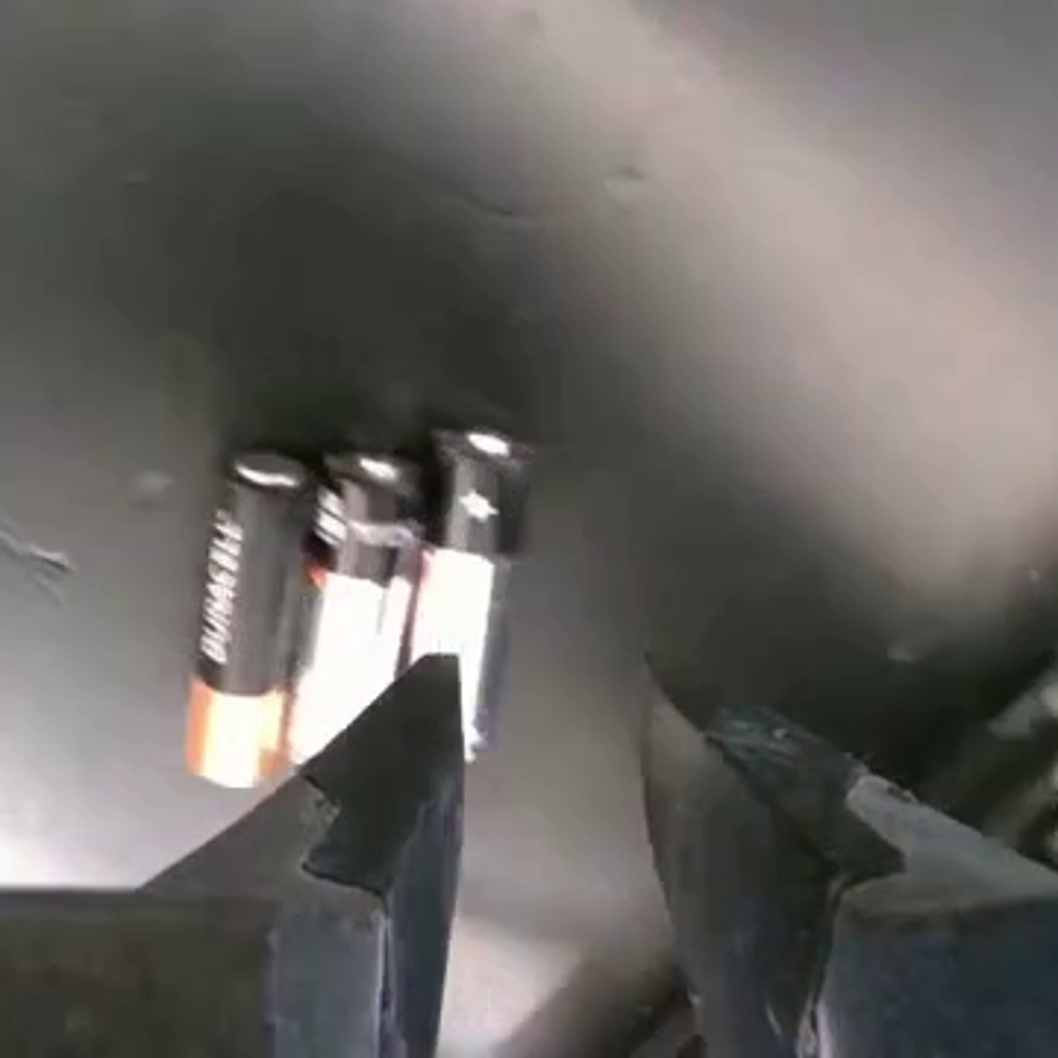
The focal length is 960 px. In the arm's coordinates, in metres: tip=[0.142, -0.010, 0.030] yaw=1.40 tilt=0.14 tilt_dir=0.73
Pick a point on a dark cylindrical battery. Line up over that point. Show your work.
Dark cylindrical battery: pixel (371, 489)
Where the gripper would land: (505, 599)
Gap right in the picture ≈ -0.017 m
Gap up in the picture ≈ 0.015 m
Picture right, in the arm's axes = (cos(yaw), sin(yaw)) = (cos(1.40), sin(1.40)) = (0.170, 0.985)
Picture up, in the arm's axes = (-sin(yaw), cos(yaw)) = (-0.985, 0.170)
Move = gap right × picture right + gap up × picture up = -0.017 × (0.170, 0.985) + 0.015 × (-0.985, 0.170) = (-0.018, -0.014) m
New position = tip + move = (0.142, -0.010) + (-0.018, -0.014) = (0.124, -0.024) m
Length of the move = √((-0.018)² + (-0.014)²) = 0.023 m
Lined up already (within 0.02 m)? 0.023 ≥ 0.02, so no
